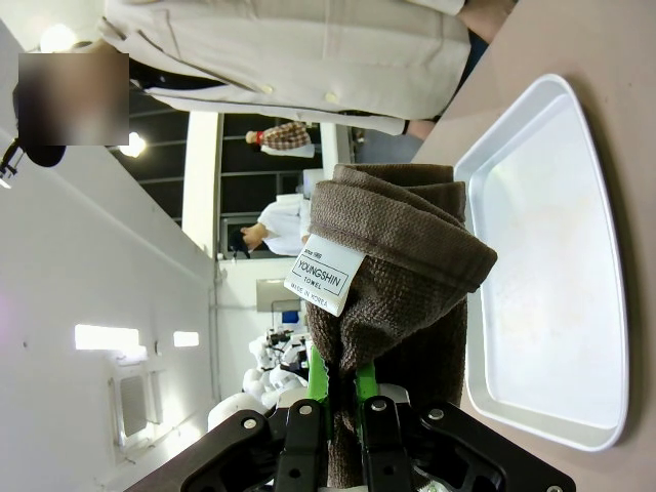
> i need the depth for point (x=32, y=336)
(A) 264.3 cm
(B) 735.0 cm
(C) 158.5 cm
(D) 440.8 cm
C
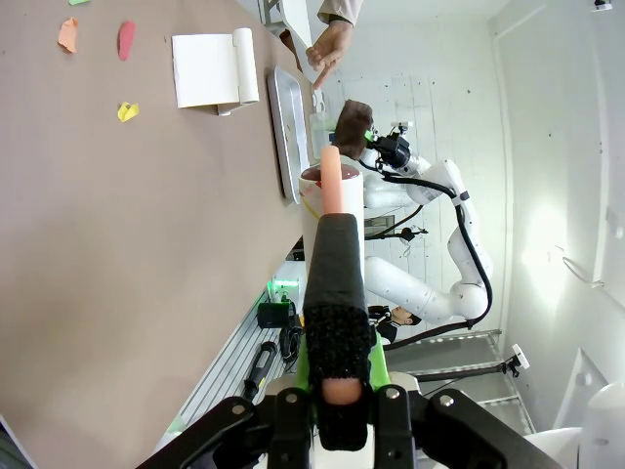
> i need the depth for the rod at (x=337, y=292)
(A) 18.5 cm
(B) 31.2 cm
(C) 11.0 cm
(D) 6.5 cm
C
